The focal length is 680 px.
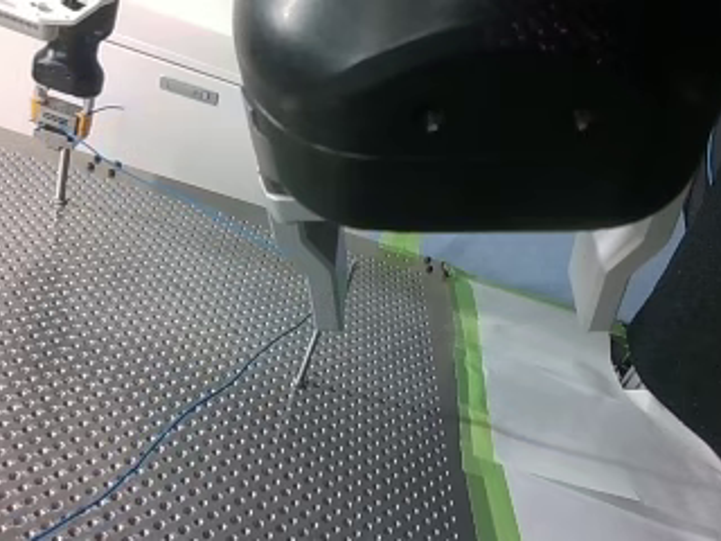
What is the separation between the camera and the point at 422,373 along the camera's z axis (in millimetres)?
862

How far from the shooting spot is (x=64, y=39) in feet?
2.44

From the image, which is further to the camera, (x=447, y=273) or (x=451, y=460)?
(x=447, y=273)

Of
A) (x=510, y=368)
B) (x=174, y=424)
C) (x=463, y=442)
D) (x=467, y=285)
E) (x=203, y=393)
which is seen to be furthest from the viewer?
(x=467, y=285)

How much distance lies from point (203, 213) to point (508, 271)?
0.58 meters

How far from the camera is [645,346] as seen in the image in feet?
3.61

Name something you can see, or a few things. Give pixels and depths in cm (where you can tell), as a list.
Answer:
- cable [197,406]
- leaning post [307,361]: 75.9 cm

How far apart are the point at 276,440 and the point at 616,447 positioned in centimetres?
46.7

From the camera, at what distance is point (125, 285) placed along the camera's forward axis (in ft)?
2.70

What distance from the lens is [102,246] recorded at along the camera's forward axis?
87.5 cm

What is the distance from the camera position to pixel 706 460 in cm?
91.6

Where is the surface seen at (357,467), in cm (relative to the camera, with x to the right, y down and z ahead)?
(-0.3, 20.1, 69.3)

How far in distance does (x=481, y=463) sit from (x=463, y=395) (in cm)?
11.2

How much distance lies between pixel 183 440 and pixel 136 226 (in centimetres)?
37.9

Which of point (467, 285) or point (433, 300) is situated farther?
point (467, 285)

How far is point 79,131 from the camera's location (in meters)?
0.84

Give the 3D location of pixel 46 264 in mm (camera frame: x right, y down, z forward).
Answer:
(-356, -6, 810)

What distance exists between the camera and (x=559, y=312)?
45.12 inches
